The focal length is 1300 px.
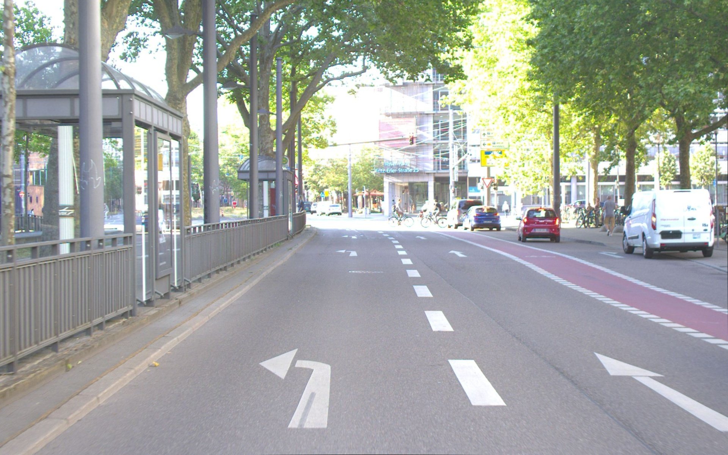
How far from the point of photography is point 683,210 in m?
37.1

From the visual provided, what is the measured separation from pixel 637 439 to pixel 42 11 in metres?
61.3

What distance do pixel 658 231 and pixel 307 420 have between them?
2957 cm

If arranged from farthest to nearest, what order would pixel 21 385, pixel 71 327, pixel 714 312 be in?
pixel 714 312 > pixel 71 327 > pixel 21 385

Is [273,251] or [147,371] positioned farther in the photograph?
[273,251]

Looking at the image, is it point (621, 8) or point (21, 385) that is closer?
point (21, 385)

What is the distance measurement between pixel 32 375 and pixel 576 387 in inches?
183

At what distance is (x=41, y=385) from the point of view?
979 cm

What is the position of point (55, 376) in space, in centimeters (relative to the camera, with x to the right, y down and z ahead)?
(-241, 120, 1023)

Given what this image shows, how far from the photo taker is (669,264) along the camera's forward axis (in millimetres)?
34770

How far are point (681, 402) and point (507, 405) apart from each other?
1.49 metres

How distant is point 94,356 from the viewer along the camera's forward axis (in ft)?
37.9

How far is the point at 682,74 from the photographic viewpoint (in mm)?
43124

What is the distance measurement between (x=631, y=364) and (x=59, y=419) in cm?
644

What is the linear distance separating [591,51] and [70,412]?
128 ft

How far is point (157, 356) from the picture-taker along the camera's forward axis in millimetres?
12654

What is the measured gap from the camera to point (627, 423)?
9439mm

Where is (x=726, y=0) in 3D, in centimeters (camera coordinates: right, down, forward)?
(1195, -724, 4256)

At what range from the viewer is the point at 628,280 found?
27.8 m

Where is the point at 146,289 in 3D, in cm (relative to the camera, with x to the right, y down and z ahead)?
(-249, 77, 1507)

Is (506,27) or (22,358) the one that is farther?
(506,27)

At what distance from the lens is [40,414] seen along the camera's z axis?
29.7 feet

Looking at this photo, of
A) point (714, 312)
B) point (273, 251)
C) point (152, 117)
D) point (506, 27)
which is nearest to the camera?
point (152, 117)
